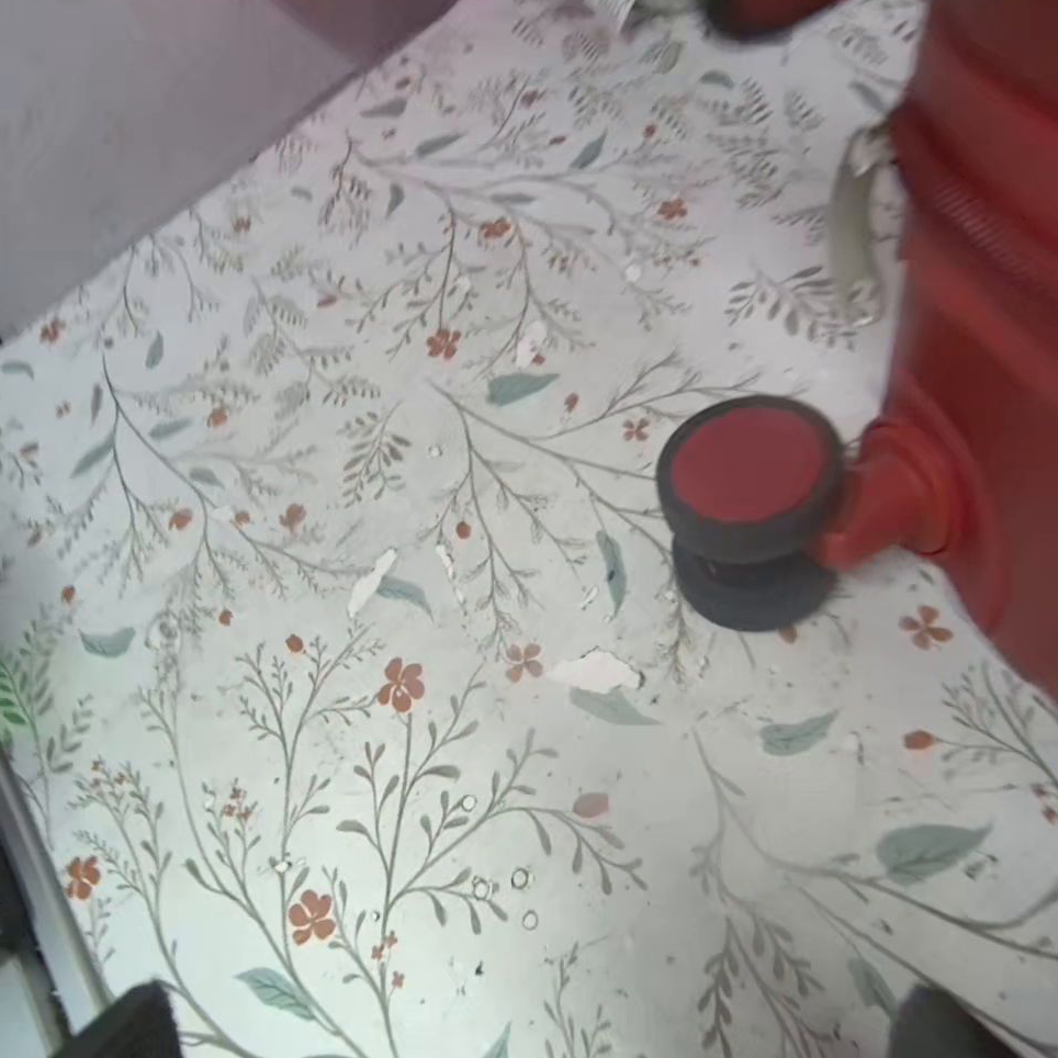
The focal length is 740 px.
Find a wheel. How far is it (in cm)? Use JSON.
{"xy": [755, 460], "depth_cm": 22.7}
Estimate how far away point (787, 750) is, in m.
0.23
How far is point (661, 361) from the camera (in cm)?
32.5
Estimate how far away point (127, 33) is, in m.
0.49
